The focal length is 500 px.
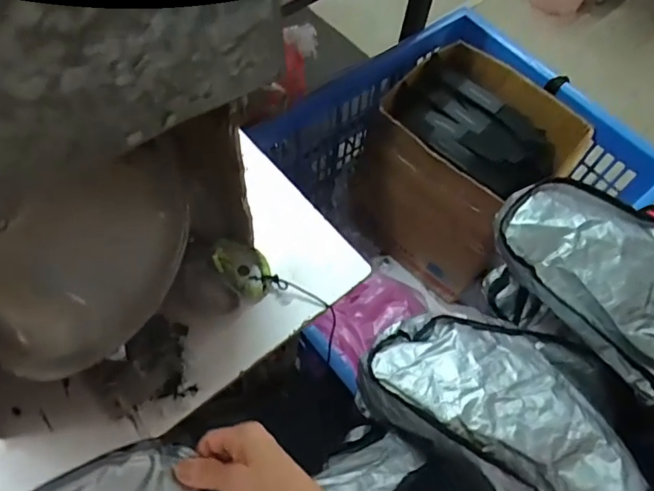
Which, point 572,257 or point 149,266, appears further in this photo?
point 572,257

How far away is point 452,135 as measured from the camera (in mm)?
1083

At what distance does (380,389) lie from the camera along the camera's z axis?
58.9 cm

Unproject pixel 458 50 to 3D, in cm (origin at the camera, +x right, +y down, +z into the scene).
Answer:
(31.9, -47.0, 121.6)

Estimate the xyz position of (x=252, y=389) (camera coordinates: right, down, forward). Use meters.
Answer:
(-0.137, 0.263, 0.918)

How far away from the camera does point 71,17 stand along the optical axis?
202 mm

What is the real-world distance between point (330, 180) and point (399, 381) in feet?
2.525

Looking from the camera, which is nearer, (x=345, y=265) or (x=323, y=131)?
(x=345, y=265)

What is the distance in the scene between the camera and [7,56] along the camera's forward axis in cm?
19.5

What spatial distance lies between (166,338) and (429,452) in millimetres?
341

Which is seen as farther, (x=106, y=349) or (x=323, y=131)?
(x=323, y=131)

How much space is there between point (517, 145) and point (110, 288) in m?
0.916

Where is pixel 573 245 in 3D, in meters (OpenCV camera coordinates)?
(0.302, 0.000, 0.617)

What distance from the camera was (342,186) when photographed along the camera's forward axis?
4.216 feet

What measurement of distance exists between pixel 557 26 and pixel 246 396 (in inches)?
66.10

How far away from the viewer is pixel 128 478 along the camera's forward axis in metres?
0.388

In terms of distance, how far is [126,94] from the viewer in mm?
248

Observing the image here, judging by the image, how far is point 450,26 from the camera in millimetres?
1176

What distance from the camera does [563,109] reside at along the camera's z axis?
1086mm

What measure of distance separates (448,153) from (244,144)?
1.657 ft

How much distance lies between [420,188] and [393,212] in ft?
0.444

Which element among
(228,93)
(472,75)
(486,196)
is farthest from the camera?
(472,75)

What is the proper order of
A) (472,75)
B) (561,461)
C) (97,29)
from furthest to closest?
1. (472,75)
2. (561,461)
3. (97,29)
